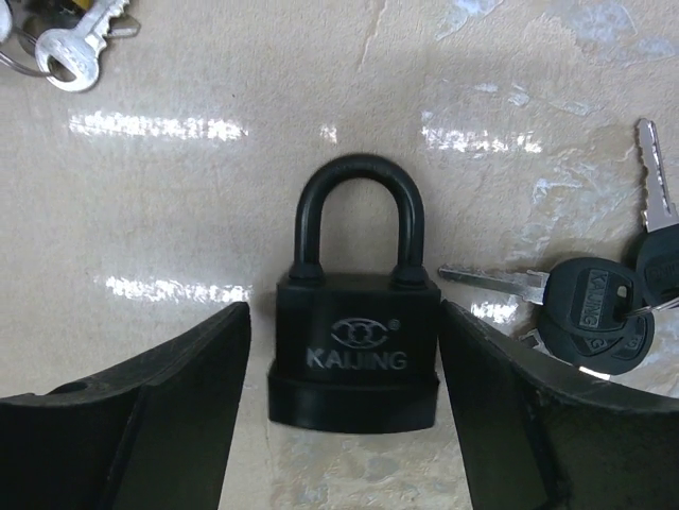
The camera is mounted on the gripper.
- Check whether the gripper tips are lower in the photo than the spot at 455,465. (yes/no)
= No
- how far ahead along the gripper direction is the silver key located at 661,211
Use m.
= 0.019
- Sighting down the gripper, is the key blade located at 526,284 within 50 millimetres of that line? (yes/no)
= No
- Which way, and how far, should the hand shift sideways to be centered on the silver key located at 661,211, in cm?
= 10.6 to the right
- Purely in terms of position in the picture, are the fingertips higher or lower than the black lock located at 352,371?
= Higher
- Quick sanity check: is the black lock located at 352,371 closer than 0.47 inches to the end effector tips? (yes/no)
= No
